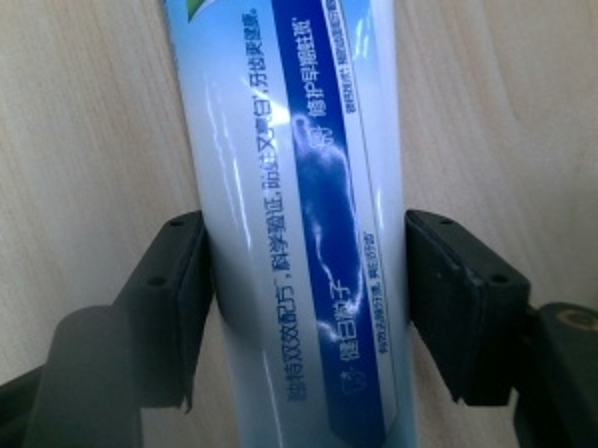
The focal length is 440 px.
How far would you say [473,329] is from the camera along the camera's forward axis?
0.07 m

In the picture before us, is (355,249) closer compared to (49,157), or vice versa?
(355,249)

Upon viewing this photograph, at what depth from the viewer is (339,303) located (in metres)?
0.08

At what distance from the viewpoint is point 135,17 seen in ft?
0.34

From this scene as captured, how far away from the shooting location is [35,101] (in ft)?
0.33

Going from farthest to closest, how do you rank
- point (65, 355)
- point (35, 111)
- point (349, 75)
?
point (35, 111)
point (349, 75)
point (65, 355)

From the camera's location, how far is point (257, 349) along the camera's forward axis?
0.274ft

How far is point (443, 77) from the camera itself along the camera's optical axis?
0.374 feet

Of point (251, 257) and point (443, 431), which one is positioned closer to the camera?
point (251, 257)

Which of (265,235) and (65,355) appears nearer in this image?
(65,355)

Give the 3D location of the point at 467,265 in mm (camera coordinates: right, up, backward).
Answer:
(27, -7, -74)

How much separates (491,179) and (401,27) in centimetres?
4.6

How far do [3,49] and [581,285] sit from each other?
16.0 centimetres

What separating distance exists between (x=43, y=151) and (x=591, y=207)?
14.3 cm

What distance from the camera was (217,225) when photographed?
0.280ft

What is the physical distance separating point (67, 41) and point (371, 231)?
3.38 inches

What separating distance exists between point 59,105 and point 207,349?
0.07 metres

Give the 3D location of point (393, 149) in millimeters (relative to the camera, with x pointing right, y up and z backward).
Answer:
(18, 15, -86)

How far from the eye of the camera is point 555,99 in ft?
0.39

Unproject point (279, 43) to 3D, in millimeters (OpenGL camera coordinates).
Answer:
(-4, 33, -78)

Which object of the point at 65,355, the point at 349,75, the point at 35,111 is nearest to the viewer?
the point at 65,355

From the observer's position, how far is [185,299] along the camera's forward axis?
2.78 inches

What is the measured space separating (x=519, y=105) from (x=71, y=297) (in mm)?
125
